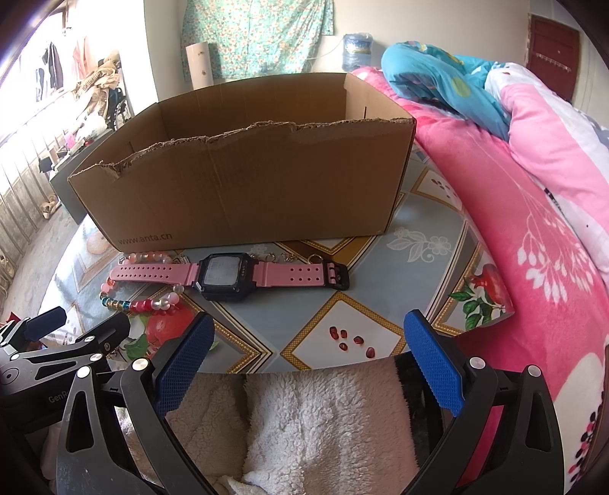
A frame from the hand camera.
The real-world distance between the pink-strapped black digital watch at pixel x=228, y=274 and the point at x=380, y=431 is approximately 17 cm.
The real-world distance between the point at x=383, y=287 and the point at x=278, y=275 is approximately 8 cm.
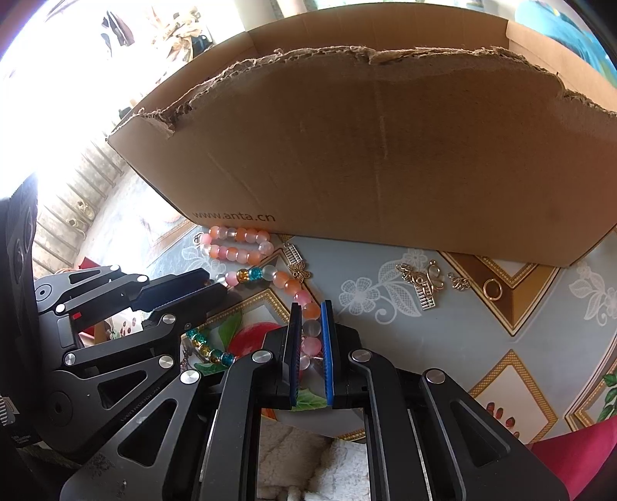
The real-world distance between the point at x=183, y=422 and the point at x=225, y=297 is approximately 12 cm.
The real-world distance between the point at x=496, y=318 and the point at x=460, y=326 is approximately 3 cm.
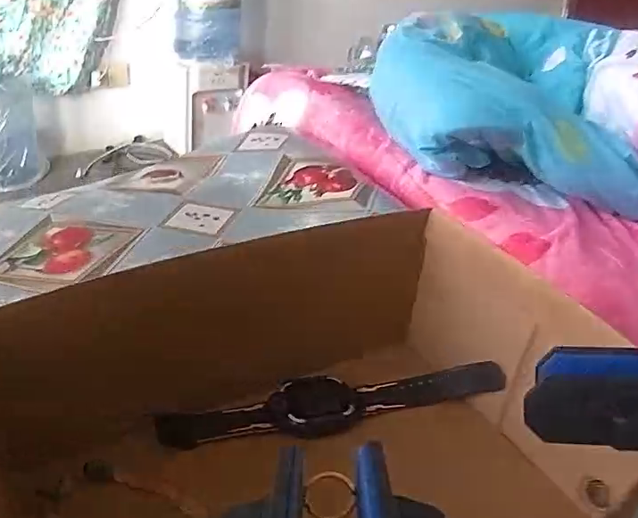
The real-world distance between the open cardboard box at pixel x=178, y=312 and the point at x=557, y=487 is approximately 25 cm.
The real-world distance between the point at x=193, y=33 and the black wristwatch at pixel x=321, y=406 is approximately 182 cm.
